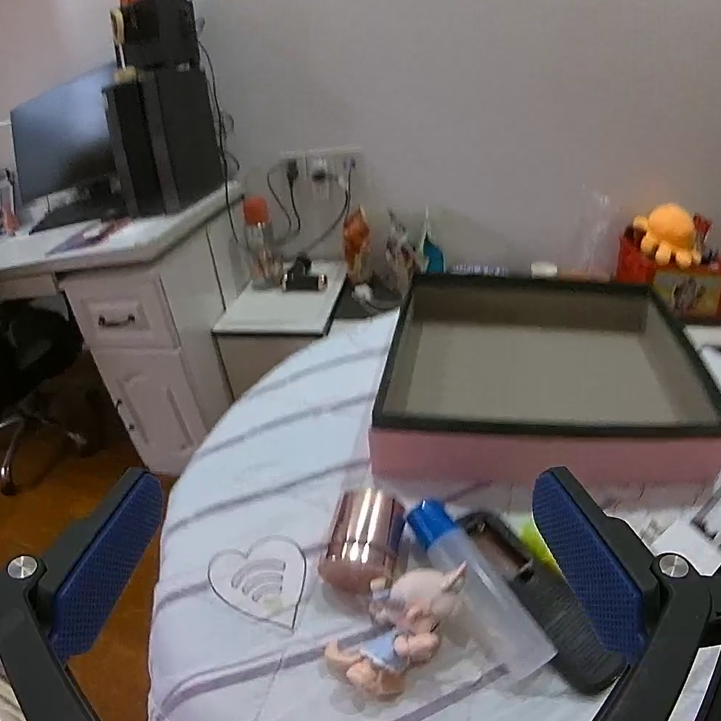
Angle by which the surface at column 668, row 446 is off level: 85 deg
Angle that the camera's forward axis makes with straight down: 55 deg
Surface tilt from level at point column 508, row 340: 1 deg
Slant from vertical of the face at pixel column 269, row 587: 90 deg
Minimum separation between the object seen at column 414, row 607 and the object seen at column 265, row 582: 3.8 cm
